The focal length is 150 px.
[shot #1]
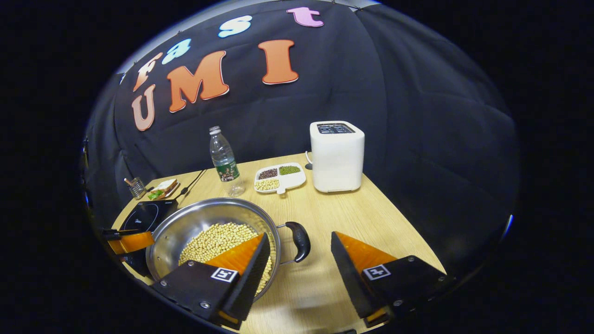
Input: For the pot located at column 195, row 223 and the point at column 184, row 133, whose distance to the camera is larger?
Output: point at column 184, row 133
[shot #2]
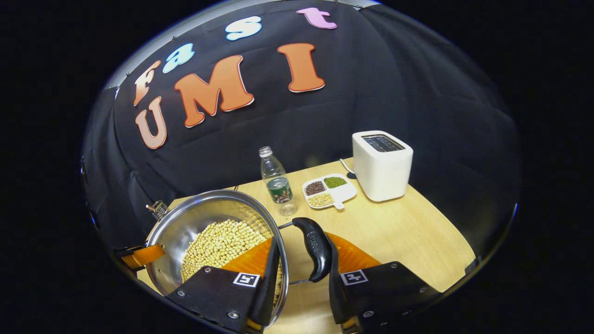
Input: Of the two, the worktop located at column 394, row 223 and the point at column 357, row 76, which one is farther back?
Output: point at column 357, row 76
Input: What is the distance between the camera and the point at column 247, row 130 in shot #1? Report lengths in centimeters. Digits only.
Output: 64.5
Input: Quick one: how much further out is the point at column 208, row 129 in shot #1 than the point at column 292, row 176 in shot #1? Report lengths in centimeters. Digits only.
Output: 15.0
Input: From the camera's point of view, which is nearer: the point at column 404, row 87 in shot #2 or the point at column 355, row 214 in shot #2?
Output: point at column 355, row 214 in shot #2
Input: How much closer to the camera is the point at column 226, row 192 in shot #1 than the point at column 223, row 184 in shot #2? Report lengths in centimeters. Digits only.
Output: 29.4
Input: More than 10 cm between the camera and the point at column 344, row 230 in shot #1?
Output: Yep.
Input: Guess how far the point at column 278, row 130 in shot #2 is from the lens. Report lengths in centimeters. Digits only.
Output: 63.4
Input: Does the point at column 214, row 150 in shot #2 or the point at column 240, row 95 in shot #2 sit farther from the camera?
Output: point at column 214, row 150 in shot #2
